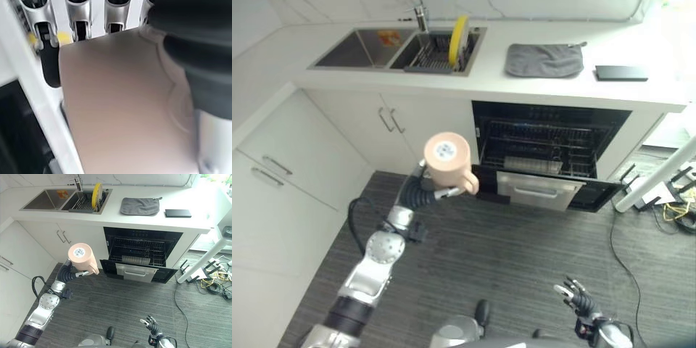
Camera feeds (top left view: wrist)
In this image, the depth of the point at (188,143) is roughly 10.4 centimetres.
In this image, the depth of the point at (76,118) is roughly 10.3 centimetres.
In this image, the depth of the point at (143,85) is roughly 10.4 centimetres.
In this image, the depth of the point at (35,58) is roughly 52.1 centimetres.
In this image, the depth of the point at (101,58) is roughly 10.5 centimetres.
In this image, the depth of the point at (40,6) is roughly 11.2 centimetres.
